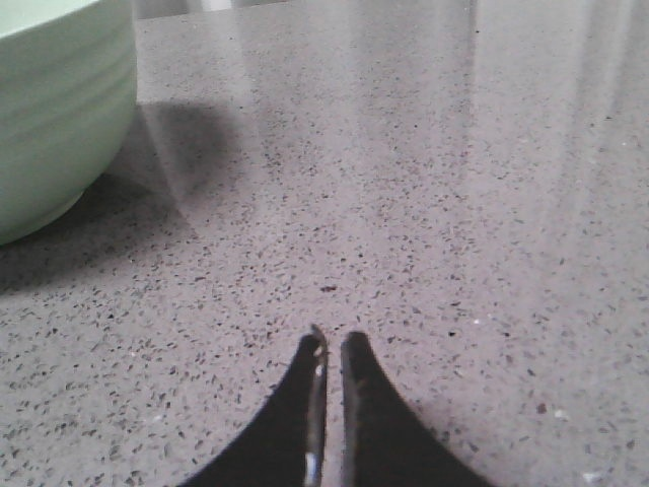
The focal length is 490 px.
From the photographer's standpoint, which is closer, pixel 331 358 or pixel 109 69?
pixel 331 358

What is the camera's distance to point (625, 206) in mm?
213

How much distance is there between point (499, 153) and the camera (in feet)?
0.85

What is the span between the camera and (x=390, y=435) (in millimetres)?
73

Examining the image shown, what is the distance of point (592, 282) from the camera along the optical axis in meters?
0.18

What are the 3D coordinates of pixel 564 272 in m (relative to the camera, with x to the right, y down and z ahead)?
(0.088, 0.015, 0.186)

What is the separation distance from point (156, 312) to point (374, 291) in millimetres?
85

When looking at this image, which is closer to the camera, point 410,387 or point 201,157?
point 410,387

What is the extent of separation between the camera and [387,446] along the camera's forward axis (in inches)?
2.74

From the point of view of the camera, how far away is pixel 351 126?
304mm

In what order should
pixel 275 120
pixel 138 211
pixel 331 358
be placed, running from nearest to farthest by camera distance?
pixel 331 358
pixel 138 211
pixel 275 120

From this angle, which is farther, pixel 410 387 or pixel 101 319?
pixel 101 319

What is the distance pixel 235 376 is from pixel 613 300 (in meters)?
0.13

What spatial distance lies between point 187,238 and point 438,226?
0.373 feet

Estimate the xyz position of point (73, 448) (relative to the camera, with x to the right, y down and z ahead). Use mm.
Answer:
(-77, 65, 150)

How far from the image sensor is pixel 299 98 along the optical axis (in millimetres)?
349

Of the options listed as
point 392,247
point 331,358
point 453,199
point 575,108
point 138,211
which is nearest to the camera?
point 331,358

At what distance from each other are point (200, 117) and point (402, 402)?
0.30 metres

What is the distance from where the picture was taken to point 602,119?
275mm

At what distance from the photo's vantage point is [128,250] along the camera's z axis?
0.745 ft

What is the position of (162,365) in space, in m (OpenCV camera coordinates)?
(-0.057, 0.046, 0.172)

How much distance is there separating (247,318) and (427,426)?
76 millimetres

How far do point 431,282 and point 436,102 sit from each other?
0.545 ft
